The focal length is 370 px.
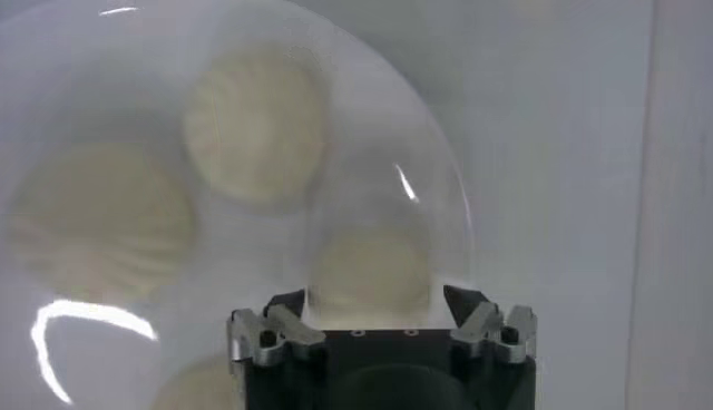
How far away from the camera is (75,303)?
20.2 cm

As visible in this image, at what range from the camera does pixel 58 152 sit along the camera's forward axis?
194mm

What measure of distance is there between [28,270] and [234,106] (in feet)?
0.46

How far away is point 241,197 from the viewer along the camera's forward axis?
0.23m

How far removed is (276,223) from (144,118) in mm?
95

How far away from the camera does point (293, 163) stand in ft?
0.76

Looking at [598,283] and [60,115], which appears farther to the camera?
[598,283]

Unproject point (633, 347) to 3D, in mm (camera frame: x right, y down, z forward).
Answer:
(257, 127, 340)

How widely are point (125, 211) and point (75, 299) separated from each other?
55mm

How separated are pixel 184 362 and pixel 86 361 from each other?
0.05 metres

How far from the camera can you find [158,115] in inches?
8.16

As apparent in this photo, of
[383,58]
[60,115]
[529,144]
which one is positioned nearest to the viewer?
[60,115]

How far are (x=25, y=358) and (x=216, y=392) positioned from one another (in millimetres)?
102

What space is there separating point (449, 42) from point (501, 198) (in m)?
0.12

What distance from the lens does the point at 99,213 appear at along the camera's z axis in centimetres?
20.2

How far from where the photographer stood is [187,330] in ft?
0.72

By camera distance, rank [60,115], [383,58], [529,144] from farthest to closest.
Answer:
1. [529,144]
2. [383,58]
3. [60,115]

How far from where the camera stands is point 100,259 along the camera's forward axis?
20.4 centimetres

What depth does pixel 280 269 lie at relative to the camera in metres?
0.25

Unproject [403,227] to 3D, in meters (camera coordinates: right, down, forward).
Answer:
(0.031, 0.011, 0.256)

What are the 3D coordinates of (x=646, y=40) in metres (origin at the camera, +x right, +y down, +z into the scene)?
(0.256, -0.152, 0.323)

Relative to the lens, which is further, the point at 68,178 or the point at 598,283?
the point at 598,283

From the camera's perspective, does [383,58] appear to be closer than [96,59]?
No
